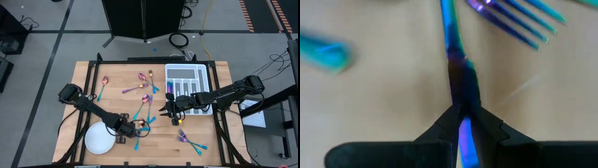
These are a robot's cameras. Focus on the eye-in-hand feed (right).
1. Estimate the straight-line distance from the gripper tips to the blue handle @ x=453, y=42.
5.0 centimetres
